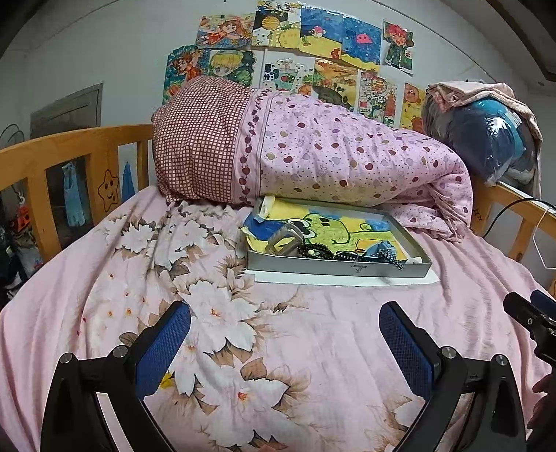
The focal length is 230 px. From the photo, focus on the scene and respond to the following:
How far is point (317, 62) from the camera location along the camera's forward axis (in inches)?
38.66

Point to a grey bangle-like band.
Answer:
(283,239)

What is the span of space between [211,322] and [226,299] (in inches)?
1.70

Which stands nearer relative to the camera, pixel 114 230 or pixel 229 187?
pixel 114 230

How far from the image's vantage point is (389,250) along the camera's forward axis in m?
0.366

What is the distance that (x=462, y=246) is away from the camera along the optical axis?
18.05 inches

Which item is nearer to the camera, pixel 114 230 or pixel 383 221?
pixel 114 230

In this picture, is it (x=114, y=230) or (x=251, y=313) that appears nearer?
(x=251, y=313)

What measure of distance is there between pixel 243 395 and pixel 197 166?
47.6 centimetres

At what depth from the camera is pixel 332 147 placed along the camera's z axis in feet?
1.627

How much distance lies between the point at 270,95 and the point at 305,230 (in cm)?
42.2

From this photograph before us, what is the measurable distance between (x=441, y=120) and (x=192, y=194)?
0.893 meters

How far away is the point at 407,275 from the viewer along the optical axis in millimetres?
360

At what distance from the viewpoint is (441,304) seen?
28.7cm

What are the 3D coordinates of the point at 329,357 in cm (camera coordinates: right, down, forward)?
(5.5, 14.1, 20.9)

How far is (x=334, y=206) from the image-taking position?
22.24 inches

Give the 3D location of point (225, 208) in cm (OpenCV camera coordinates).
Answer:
(-13.5, -4.7, 56.4)

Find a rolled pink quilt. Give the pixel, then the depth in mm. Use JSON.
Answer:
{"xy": [336, 157], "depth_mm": 486}

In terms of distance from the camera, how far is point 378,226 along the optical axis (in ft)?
1.766

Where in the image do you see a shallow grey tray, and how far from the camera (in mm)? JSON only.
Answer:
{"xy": [336, 268], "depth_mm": 346}
